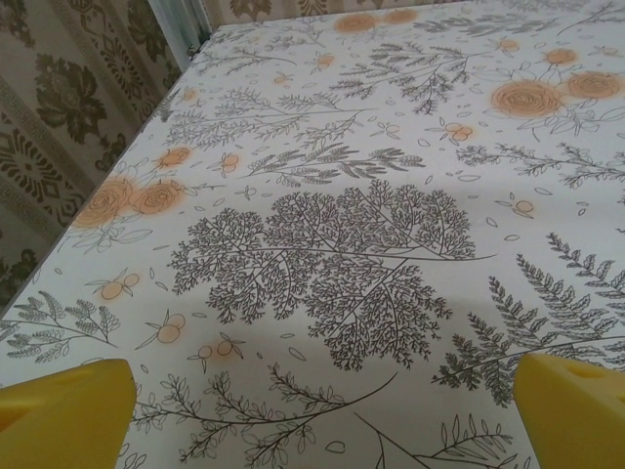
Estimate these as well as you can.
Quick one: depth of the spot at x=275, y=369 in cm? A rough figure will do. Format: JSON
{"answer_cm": 16}
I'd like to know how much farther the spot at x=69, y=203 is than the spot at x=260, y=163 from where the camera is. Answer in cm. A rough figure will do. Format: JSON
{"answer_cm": 8}
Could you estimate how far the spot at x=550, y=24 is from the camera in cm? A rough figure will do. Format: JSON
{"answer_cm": 29}
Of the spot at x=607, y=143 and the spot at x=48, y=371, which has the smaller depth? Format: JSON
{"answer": "spot at x=48, y=371"}
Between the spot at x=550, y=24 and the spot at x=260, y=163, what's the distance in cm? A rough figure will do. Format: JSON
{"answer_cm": 25}
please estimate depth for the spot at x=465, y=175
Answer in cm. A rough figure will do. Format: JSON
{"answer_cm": 21}
